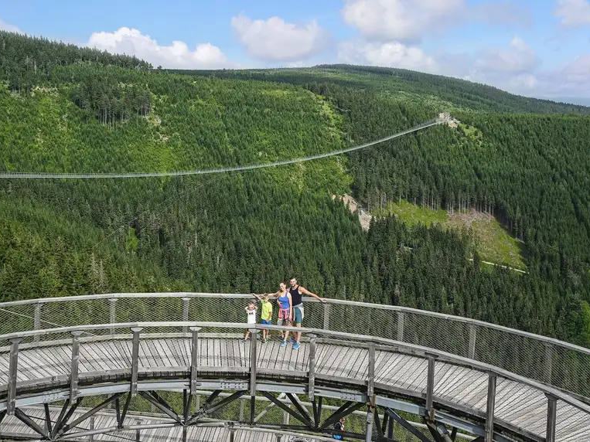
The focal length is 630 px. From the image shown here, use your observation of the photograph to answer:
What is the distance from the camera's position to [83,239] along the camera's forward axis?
78787 mm

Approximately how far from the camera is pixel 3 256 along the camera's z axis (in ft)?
191

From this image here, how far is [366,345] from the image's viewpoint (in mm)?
12989

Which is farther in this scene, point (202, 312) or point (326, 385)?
point (202, 312)

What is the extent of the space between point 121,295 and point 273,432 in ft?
14.6

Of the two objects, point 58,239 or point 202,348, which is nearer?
point 202,348

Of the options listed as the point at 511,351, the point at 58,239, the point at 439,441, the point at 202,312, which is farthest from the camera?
the point at 58,239

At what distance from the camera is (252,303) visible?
1515cm

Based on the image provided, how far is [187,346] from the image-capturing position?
567 inches

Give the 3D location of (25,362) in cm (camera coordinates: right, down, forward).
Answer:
(-559, 294, 1282)

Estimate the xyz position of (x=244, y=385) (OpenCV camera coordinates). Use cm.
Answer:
(-106, 347, 1323)

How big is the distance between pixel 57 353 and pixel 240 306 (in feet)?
22.8

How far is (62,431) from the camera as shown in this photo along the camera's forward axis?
42.1ft

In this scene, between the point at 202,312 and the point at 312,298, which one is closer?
the point at 312,298

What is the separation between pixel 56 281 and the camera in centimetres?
5599

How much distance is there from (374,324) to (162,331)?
7575 mm

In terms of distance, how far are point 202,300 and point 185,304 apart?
646cm

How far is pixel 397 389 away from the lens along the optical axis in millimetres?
12713

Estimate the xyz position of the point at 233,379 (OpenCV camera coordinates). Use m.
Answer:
(-1.29, 3.36, 13.24)

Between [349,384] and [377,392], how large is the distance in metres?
0.61

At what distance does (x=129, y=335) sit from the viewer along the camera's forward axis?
13739 millimetres

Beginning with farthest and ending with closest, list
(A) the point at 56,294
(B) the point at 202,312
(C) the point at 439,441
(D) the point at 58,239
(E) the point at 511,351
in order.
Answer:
(D) the point at 58,239 > (A) the point at 56,294 > (B) the point at 202,312 > (E) the point at 511,351 > (C) the point at 439,441

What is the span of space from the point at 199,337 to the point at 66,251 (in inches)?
2320
